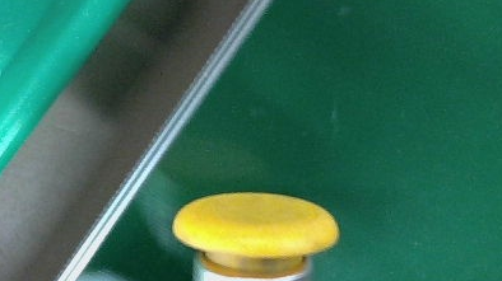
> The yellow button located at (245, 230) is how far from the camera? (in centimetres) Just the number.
13.9
